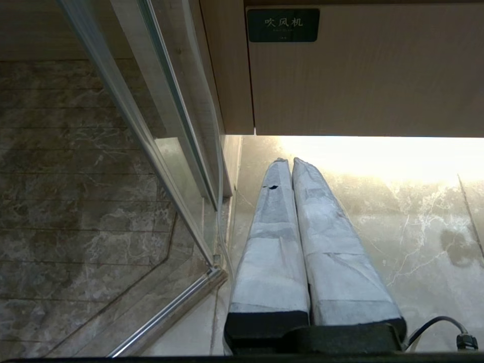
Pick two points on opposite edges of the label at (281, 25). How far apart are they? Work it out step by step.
Physical size ≈ 9.4 cm
Endpoints: (247, 25), (318, 25)
Size in pixels = 318 - 247 = 71 px
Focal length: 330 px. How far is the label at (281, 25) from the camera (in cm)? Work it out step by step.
Distance = focal length × physical size / size in pixels = 330 × 9.4 / 71 = 43.7 cm
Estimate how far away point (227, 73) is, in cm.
50.3
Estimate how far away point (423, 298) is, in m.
0.62
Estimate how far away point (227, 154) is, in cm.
64.1
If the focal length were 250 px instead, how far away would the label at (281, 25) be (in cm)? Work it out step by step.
Distance = focal length × physical size / size in pixels = 250 × 9.4 / 71 = 33.1 cm
